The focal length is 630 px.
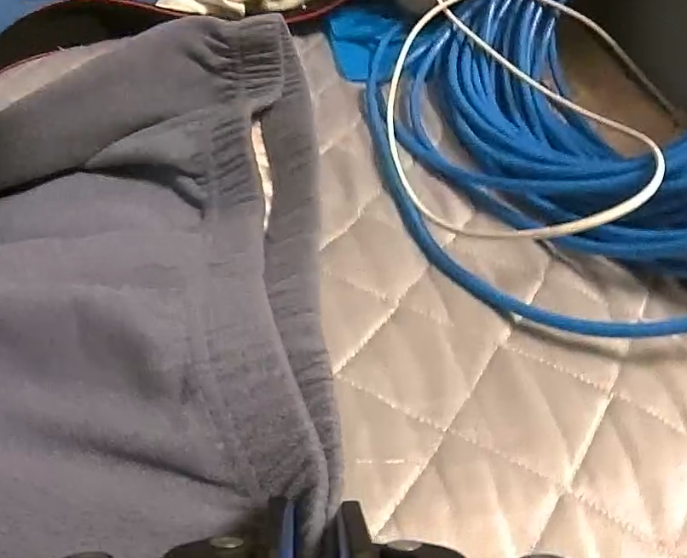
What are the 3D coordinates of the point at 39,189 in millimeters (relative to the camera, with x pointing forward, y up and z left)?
(300, 50, 156)

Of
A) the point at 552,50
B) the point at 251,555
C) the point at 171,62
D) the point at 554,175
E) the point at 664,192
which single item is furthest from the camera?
the point at 552,50

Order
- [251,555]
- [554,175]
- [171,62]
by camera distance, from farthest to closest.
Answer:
[171,62] > [554,175] > [251,555]

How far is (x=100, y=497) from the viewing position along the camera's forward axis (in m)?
0.165

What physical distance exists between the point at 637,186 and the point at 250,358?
0.567 ft

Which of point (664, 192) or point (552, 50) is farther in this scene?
point (552, 50)

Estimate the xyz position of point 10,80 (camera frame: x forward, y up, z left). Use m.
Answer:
(0.415, 0.158, 0.247)

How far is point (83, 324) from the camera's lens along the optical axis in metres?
0.201

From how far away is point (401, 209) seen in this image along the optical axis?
0.967ft

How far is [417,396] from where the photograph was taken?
8.48 inches

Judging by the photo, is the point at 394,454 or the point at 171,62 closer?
the point at 394,454

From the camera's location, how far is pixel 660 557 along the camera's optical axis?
17.2 centimetres

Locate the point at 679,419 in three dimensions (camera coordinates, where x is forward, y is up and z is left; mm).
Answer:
(207, -48, -126)

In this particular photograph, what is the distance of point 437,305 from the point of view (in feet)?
0.816

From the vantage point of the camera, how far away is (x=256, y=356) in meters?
0.187

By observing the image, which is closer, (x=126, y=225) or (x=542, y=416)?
(x=542, y=416)

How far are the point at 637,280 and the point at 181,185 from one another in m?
0.207

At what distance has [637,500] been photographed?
7.30 inches

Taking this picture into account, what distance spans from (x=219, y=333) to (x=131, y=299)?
36 mm

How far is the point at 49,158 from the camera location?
301 mm

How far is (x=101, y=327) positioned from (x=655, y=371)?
0.667 ft

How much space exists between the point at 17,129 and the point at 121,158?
0.059 metres
